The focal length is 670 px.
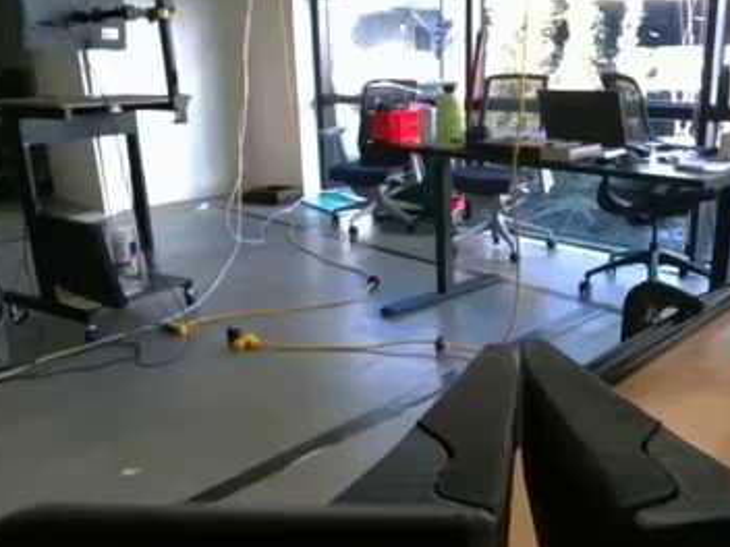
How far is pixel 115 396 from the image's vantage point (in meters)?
2.63

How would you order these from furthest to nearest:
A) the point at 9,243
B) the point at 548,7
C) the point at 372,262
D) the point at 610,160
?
the point at 372,262
the point at 9,243
the point at 548,7
the point at 610,160

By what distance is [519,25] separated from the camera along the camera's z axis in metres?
3.40

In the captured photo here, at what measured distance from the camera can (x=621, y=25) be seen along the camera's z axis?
3.03 m

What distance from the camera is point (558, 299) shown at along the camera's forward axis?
3337mm

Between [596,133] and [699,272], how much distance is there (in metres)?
0.87

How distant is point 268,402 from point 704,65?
2.26m

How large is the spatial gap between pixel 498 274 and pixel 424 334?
3.142 ft

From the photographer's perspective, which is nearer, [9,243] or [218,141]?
[9,243]

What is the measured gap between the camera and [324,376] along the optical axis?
269.5 centimetres

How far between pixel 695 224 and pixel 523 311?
90.0 centimetres

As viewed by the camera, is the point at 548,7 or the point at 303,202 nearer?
the point at 548,7

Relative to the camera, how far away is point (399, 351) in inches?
114.06

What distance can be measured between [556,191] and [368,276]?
131.4 centimetres

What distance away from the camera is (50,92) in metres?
2.67

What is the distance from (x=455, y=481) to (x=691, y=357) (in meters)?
0.60

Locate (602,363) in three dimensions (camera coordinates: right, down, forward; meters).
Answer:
(0.200, 0.076, 0.546)

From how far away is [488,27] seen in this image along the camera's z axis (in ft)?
11.33

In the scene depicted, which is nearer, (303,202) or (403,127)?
(403,127)

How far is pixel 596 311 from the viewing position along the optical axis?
314.4cm

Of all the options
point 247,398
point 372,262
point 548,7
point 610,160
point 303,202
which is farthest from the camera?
point 303,202

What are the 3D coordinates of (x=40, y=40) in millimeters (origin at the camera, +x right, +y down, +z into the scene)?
(-751, -547, 1663)

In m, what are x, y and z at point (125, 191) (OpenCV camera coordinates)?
(-1.209, -0.422, 3.617)
